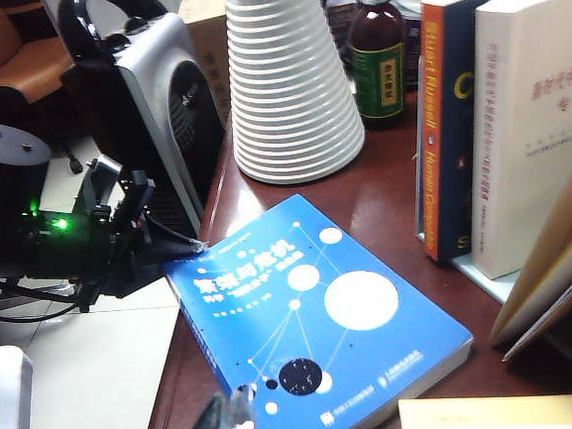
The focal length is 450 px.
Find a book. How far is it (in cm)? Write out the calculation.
Position in the image: (297, 317)
Edge pixels: (218, 379), (387, 266)
Size in pixels = √((387 - 218)² + (379 - 266)²) = 203 px
Real size ≈ 16.6 cm
Depth = focal length · real size / size in pixels = 450 · 16.6 / 203 = 36.8 cm
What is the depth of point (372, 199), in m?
0.479
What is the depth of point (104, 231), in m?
0.376
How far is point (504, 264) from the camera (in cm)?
35.8
